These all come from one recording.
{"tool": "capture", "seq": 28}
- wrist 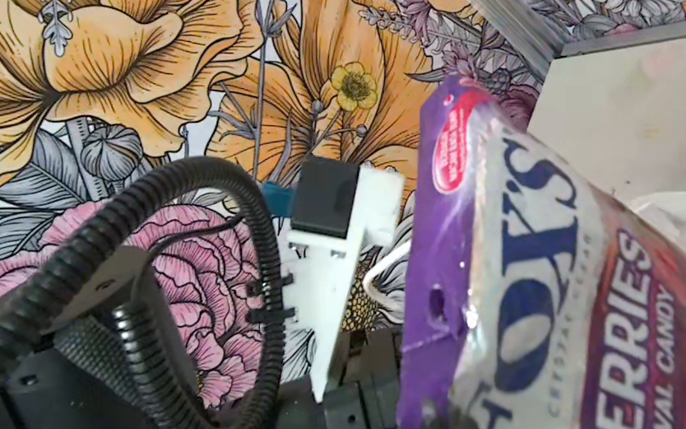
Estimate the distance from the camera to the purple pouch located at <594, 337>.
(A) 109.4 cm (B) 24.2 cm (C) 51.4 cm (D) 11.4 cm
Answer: D
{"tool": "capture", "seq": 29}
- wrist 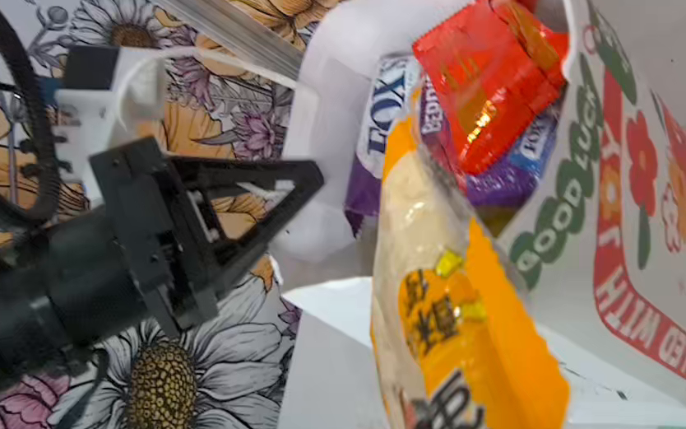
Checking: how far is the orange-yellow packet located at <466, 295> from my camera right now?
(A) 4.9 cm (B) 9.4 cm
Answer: B
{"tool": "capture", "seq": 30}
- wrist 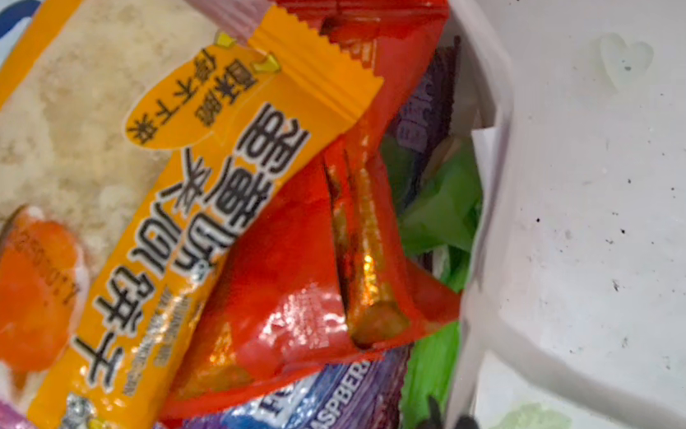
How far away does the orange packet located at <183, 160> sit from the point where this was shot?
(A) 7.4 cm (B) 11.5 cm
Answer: B
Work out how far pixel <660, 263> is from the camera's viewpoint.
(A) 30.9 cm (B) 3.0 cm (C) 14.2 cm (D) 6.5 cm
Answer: A
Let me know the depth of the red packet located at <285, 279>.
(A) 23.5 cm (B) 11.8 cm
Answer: B
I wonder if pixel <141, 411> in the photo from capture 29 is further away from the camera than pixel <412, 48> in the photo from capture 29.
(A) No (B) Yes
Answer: B
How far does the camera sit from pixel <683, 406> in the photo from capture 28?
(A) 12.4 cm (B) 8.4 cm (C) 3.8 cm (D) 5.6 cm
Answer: A
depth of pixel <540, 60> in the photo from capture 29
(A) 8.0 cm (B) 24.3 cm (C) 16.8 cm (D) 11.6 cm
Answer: B
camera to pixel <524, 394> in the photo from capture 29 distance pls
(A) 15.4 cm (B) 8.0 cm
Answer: B
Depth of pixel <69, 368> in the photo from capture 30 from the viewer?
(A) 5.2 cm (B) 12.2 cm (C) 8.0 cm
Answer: B
